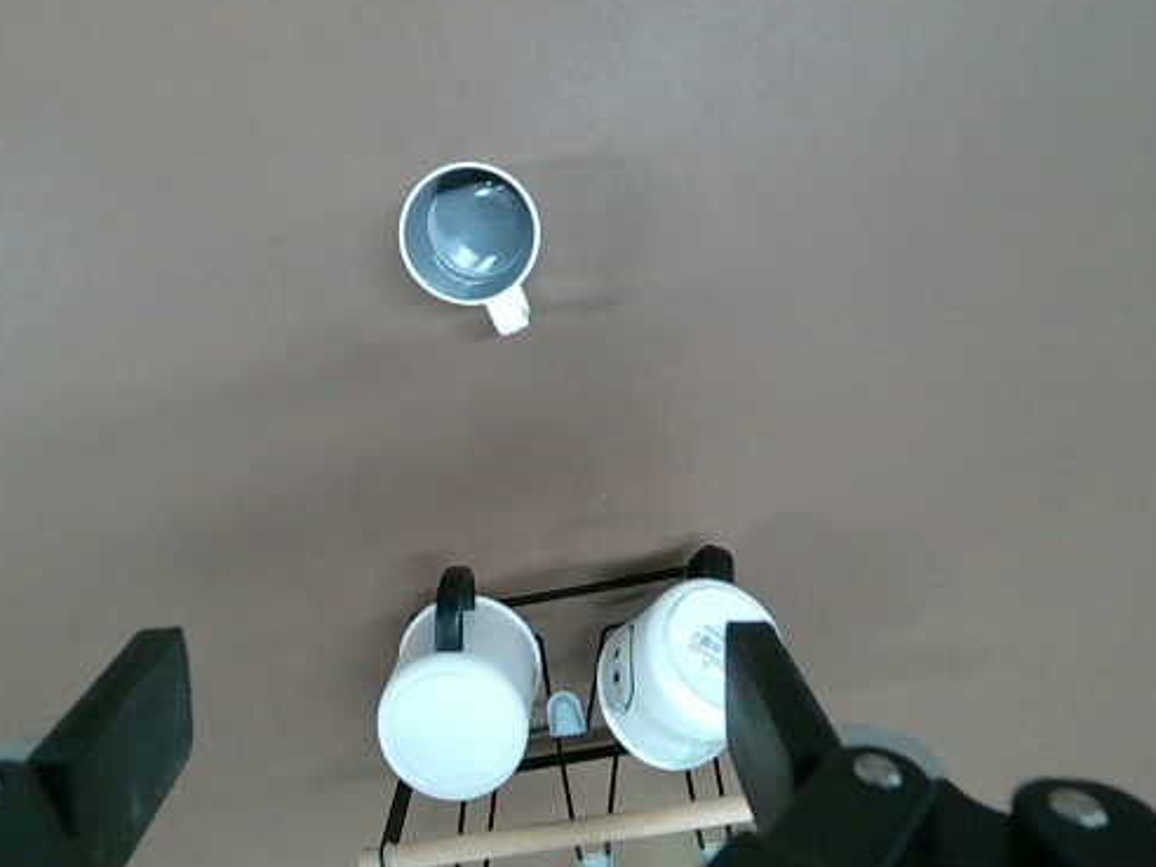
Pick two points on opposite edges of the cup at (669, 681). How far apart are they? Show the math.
True size ≈ 11.6 cm
Edge pixels: (640, 759), (708, 579)
Apparent size = √((708 − 640)² + (759 − 579)²) = 192 px
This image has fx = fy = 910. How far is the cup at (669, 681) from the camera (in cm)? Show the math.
Depth = focal length × true size ÷ apparent size = 910 × 11.6 ÷ 192 = 55.0 cm
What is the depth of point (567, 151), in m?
0.604
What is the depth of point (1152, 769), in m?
0.648
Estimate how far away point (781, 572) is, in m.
0.639
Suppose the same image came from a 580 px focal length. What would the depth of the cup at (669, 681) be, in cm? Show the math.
Depth = focal length × true size ÷ apparent size = 580 × 11.6 ÷ 192 = 35.0 cm
